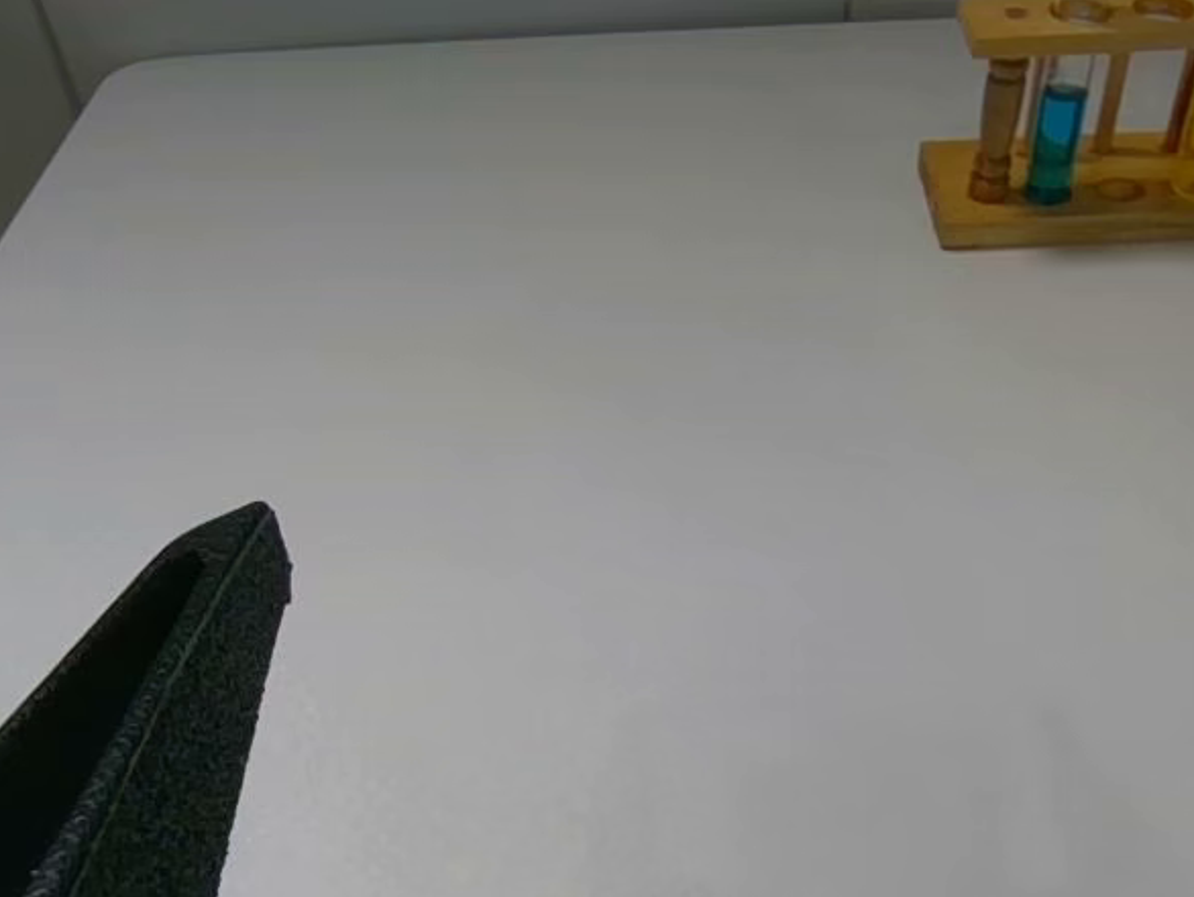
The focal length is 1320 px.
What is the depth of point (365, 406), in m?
0.46
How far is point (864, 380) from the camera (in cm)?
45.5
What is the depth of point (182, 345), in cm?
48.7
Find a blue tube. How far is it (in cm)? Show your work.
Location: (1060, 107)
Edges: (1045, 205), (1066, 82)
Size in the image = √((1066 − 1045)² + (205 − 82)²) = 125 px
Actual size ≈ 4.5 cm
Depth = focal length × actual size ÷ size in the image = 1320 × 4.5 ÷ 125 = 47.5 cm
